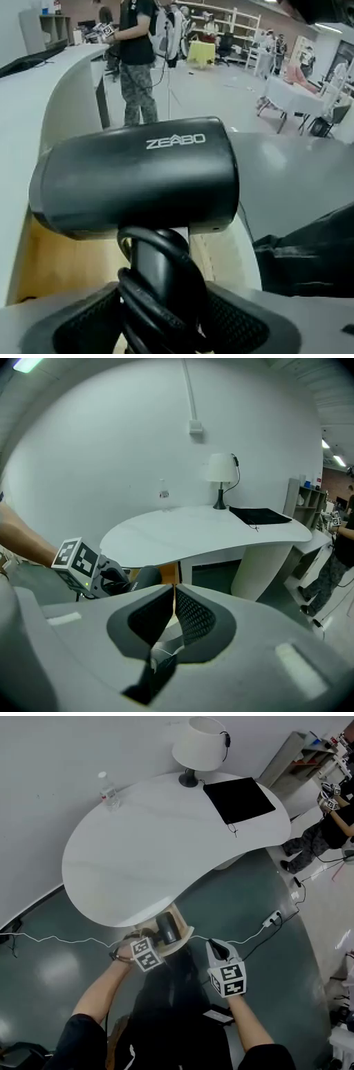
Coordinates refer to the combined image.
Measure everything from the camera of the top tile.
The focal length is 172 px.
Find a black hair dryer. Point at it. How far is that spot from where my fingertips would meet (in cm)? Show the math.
Where the fingertips would meet: pixel (170, 281), depth ≈ 11.0 cm
Black hair dryer: pixel (133, 180), depth ≈ 9.6 cm
Ahead = object depth - fingertip depth = 9.6 - 11.0 = -1.4 cm
Right of the fingertips ≈ -2.2 cm
Down from the fingertips ≈ -6.5 cm
Distance = sqrt(ahead^2 + right^2 + down^2) = sqrt((-1.4)^2 + (-2.2)^2 + (-6.5)^2) = 7.0 cm
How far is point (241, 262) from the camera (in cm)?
14.2
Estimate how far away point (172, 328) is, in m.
0.079
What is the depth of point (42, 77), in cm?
26.9
